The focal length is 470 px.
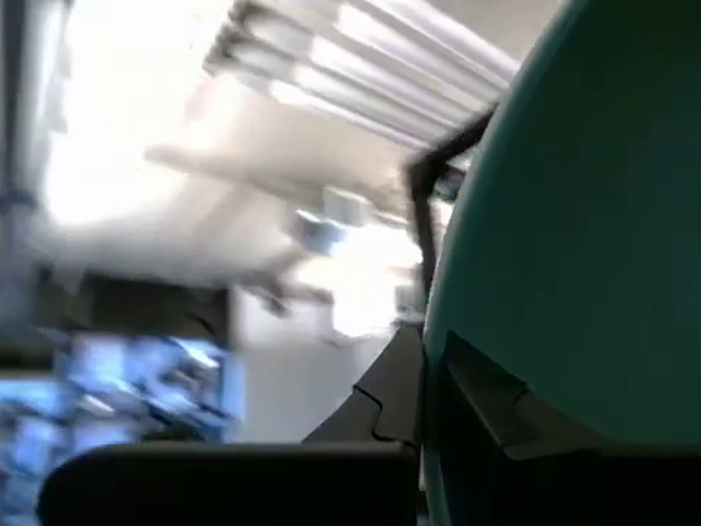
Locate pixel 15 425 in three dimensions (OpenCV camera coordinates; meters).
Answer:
(-2.270, 1.106, 3.289)

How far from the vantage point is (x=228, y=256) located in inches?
143.95

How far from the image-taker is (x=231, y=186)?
2789 mm

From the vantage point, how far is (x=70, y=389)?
3.48 metres

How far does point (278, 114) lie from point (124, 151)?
0.70 m

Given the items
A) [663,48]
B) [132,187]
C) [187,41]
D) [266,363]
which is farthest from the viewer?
[266,363]

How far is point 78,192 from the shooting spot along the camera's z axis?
2412 millimetres

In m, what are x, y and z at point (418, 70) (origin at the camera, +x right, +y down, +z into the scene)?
(0.269, -0.757, 1.856)

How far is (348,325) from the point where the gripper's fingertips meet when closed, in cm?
383.2

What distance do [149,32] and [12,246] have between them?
1.07 meters

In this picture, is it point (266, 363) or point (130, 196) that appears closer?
point (130, 196)

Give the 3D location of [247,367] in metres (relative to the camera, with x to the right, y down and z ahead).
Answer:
(-0.858, 0.877, 4.006)

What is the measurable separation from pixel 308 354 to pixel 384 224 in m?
1.48

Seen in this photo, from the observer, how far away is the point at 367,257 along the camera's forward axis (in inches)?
143.54

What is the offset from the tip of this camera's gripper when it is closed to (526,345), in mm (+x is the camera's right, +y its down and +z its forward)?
(35, 4, 24)

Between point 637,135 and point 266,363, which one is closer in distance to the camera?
point 637,135

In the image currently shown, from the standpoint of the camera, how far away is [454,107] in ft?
6.93

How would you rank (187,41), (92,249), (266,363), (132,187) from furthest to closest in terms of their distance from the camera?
1. (266,363)
2. (92,249)
3. (132,187)
4. (187,41)

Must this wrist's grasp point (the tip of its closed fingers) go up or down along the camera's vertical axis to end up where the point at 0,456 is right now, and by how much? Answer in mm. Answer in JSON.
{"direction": "down", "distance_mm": 1256}

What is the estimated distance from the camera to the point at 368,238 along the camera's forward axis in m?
3.38

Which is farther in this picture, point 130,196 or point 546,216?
point 130,196

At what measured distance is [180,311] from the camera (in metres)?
3.95

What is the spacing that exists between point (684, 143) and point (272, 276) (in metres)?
4.04

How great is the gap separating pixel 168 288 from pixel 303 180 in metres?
1.75

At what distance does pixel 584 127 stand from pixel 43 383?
405.9cm

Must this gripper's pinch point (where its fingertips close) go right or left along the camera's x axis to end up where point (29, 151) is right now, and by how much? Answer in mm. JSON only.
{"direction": "left", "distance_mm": 954}

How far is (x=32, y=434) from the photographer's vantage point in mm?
3306
